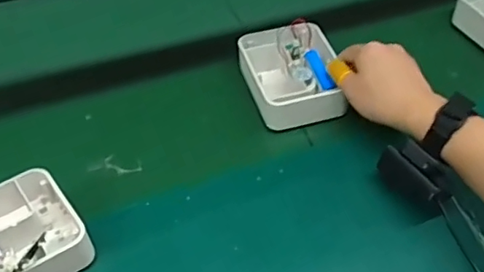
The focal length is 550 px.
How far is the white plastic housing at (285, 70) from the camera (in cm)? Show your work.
Opposite edges: (280, 27), (304, 126)
Real span ≈ 11.4 cm
Span in pixels = √((304 − 280)² + (126 − 27)²) = 102 px
Depth = focal length × real span ÷ span in pixels = 550 × 11.4 ÷ 102 = 61.5 cm
